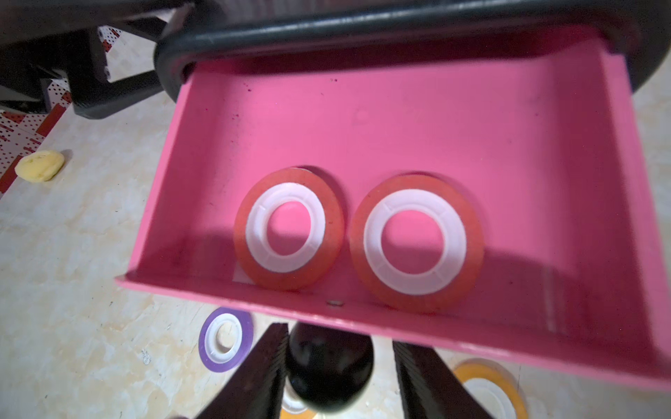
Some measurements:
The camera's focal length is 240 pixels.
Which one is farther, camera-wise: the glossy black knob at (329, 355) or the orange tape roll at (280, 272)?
the orange tape roll

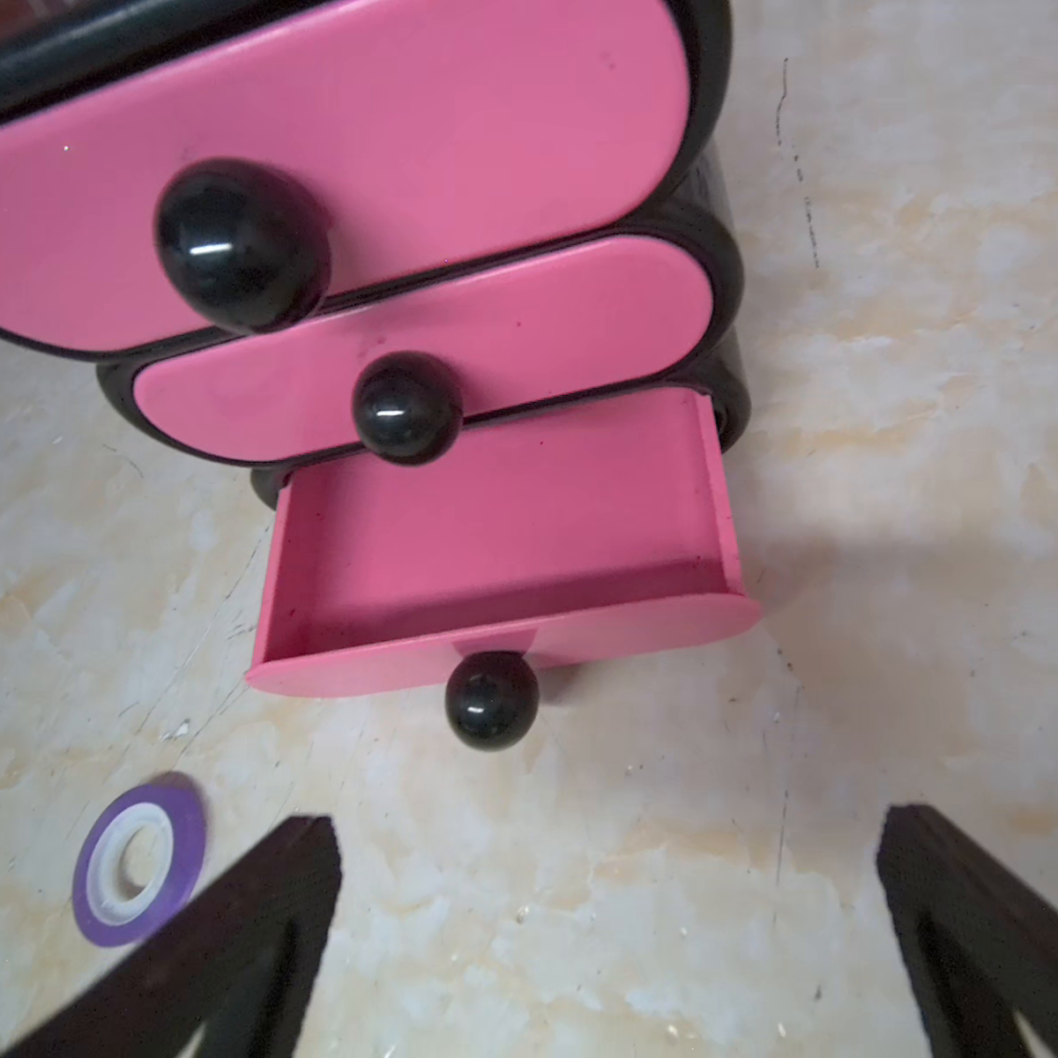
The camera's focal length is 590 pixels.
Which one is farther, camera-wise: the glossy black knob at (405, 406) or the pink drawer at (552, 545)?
the pink drawer

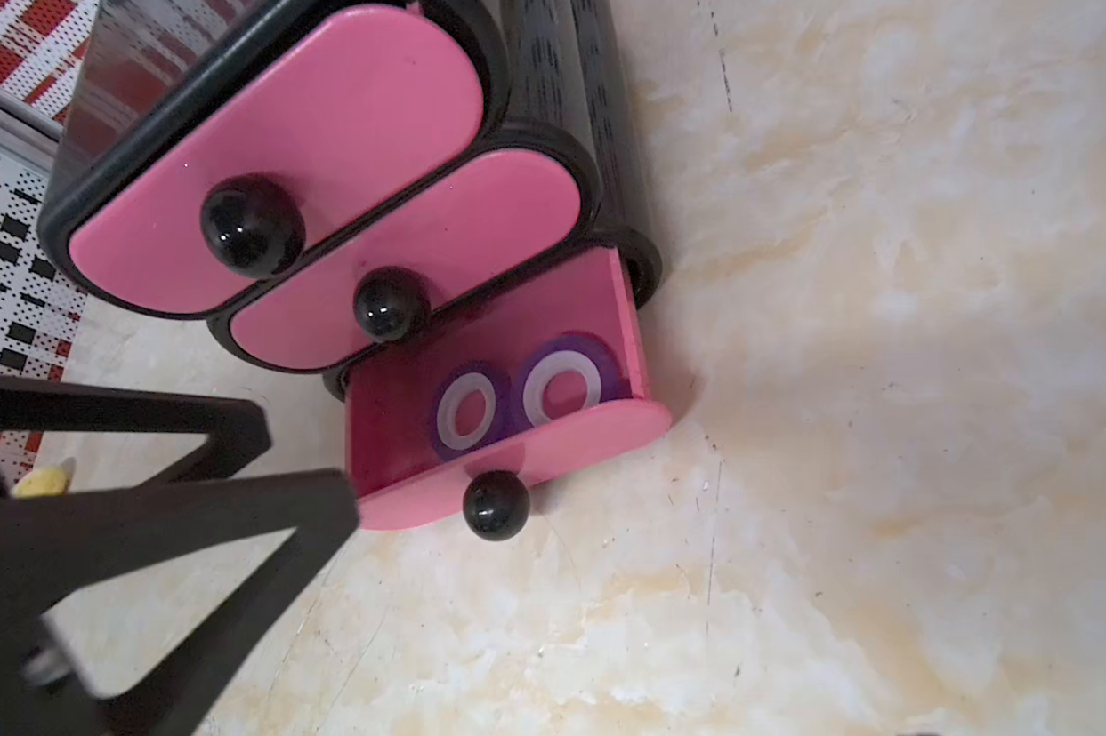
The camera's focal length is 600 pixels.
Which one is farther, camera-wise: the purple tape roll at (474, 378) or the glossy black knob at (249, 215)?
the purple tape roll

